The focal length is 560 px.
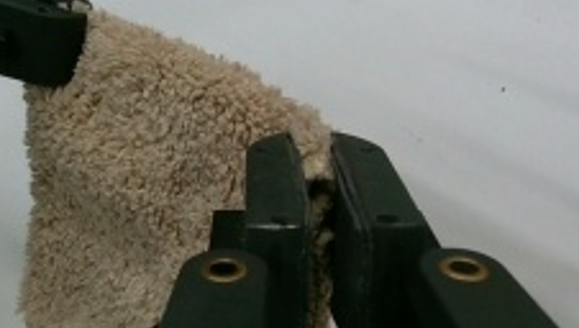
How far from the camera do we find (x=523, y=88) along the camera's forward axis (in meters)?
0.32

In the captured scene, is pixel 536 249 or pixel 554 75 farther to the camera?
pixel 554 75

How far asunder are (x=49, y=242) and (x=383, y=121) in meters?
0.20

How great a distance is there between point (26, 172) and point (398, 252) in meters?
0.30

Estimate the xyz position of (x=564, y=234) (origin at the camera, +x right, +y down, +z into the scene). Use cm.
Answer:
(12.2, 3.1, 25.5)

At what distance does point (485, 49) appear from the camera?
349 mm

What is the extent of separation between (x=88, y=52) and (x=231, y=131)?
64mm

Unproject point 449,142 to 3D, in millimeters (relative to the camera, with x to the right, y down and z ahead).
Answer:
(85, -12, 301)

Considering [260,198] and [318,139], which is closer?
[260,198]

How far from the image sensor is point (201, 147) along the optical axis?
128 mm

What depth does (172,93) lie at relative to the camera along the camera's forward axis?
13.5 cm

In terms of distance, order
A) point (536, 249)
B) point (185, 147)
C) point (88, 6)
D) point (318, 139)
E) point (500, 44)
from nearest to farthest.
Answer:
point (318, 139), point (185, 147), point (88, 6), point (536, 249), point (500, 44)

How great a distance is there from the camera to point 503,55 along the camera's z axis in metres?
0.34

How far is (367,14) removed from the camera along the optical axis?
1.289 feet

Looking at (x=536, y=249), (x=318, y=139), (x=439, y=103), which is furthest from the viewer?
(x=439, y=103)

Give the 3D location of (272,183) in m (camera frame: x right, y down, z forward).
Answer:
(-0.003, 0.003, 0.087)

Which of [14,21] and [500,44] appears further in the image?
[500,44]

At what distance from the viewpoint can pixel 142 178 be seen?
0.14m

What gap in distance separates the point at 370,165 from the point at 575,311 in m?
0.18

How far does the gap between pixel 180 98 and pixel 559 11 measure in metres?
0.32

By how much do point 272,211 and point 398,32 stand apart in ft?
1.04

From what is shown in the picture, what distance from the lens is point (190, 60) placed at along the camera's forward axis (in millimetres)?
137

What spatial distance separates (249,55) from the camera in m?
0.38
